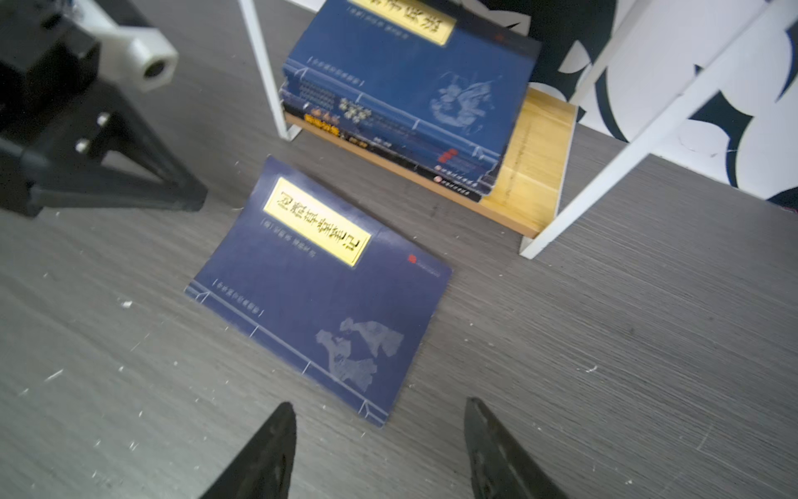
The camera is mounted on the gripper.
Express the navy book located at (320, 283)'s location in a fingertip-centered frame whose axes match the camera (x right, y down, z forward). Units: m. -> (-0.051, -0.025, 0.146)
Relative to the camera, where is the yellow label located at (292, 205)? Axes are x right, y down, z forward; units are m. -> (-0.083, -0.041, 0.261)
